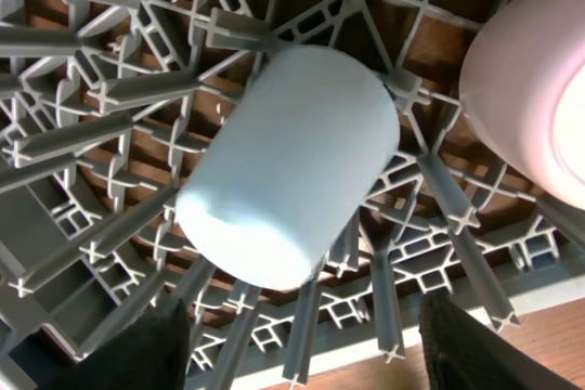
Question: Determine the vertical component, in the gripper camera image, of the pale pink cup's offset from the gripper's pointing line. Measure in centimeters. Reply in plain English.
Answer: 6.1 cm up relative to the gripper axis.

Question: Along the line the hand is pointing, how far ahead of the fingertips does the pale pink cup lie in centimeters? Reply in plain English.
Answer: 2.0 cm forward.

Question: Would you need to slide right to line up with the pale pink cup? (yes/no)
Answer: yes

